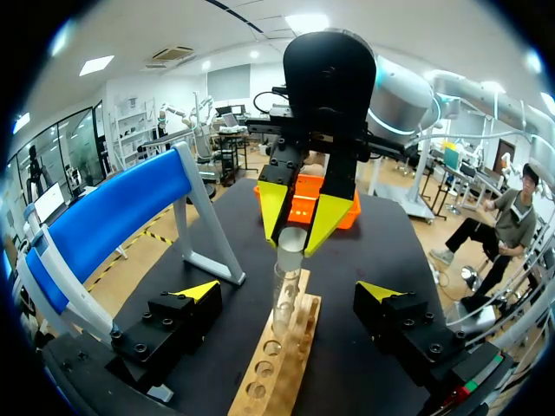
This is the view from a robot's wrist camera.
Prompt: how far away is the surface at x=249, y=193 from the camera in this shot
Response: Depth: 66 centimeters.

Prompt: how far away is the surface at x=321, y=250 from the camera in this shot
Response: Depth: 43 centimeters.

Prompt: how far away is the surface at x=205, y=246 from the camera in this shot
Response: Depth: 43 centimeters.

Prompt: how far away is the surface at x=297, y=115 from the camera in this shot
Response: Depth: 13 centimeters.

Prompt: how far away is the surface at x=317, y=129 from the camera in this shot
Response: Depth: 14 centimeters.

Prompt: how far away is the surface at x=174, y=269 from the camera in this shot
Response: Depth: 36 centimeters.

